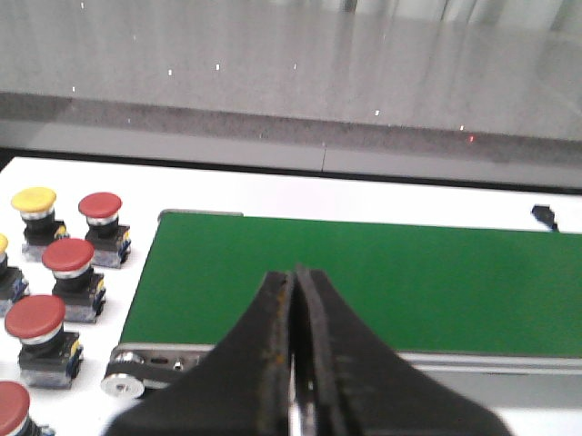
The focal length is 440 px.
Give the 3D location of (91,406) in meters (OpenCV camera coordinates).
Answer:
(-0.153, 0.159, 0.342)

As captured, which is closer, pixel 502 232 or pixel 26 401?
pixel 26 401

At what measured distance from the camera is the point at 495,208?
605 mm

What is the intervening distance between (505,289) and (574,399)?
10.9 cm

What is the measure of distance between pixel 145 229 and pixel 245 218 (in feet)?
0.466

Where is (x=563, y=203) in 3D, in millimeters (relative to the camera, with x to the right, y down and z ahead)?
(381, 8, 632)

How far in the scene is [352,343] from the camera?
3.10 inches

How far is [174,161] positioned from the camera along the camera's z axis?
0.616m

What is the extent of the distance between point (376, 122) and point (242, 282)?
0.314 meters

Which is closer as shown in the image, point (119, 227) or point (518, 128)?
point (119, 227)

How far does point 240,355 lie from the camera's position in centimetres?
7.5

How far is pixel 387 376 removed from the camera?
67 mm

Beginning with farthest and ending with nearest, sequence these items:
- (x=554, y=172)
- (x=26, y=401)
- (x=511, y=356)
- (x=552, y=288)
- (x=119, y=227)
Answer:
(x=554, y=172) > (x=119, y=227) > (x=552, y=288) > (x=511, y=356) > (x=26, y=401)

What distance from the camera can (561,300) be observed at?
38.1 cm

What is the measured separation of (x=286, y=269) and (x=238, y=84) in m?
0.272

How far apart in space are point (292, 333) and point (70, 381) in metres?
0.315

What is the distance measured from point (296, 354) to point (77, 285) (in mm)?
325

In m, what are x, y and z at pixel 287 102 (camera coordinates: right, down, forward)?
(-0.005, -0.122, 0.569)

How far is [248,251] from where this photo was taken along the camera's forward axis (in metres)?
0.396

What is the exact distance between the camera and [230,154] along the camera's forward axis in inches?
23.98

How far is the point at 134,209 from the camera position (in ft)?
1.742

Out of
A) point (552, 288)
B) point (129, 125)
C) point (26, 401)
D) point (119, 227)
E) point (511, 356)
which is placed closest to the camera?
point (26, 401)

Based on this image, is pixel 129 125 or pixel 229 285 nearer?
pixel 229 285
